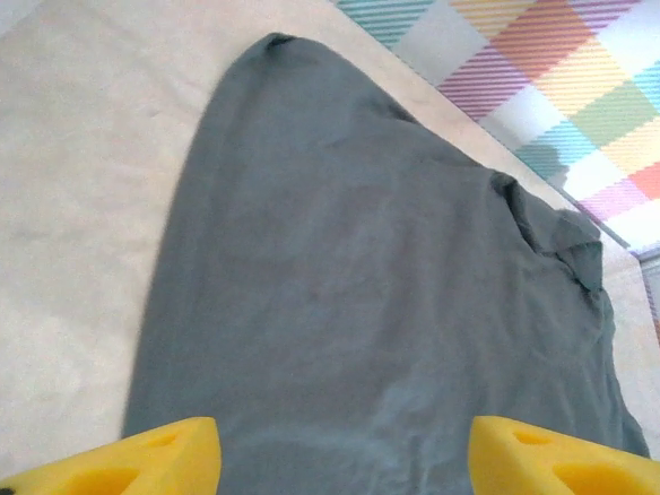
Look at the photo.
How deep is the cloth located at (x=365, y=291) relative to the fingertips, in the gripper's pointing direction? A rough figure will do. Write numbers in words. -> twenty-six centimetres
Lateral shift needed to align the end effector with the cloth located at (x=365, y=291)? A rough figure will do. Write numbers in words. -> two centimetres to the right
